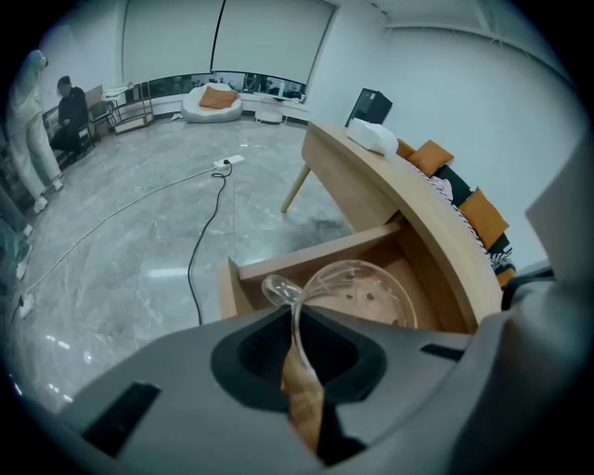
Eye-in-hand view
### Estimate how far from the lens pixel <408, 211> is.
15.9 centimeters

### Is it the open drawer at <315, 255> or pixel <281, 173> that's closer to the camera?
The open drawer at <315, 255>

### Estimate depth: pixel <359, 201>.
26.9 centimeters

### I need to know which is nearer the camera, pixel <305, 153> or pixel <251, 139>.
Pixel <305, 153>

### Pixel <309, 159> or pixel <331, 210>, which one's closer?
Pixel <309, 159>

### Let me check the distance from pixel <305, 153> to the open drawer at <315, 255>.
41.7 centimeters

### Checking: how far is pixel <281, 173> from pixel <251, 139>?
72.2 centimeters

